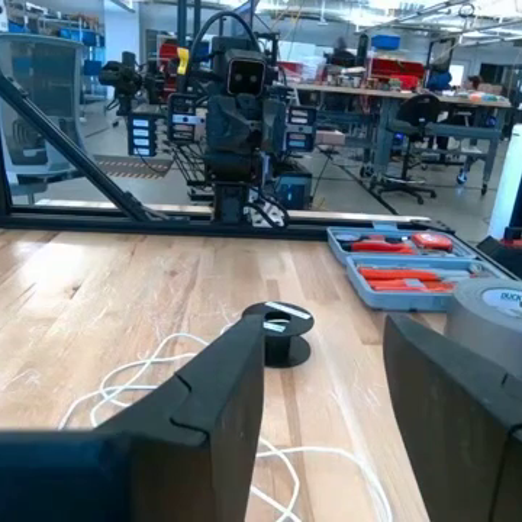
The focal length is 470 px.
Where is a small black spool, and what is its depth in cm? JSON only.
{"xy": [286, 345], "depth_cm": 42.7}
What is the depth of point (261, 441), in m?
0.34
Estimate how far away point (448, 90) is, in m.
4.79
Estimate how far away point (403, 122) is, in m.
4.83
